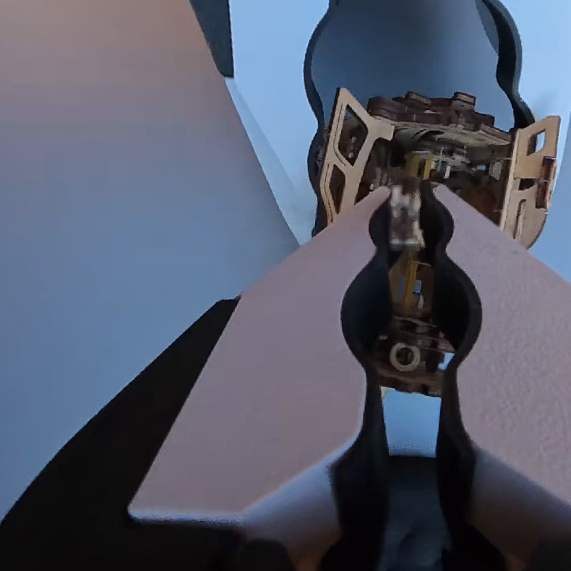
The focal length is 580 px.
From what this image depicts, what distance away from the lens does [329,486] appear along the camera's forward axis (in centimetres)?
7.2

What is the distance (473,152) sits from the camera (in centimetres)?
16.5

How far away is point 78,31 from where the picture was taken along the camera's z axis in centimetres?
22.9

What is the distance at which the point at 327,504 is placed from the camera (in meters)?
0.073

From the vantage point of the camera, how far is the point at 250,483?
0.072 meters

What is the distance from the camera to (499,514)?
0.223 feet

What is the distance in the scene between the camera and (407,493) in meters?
0.217
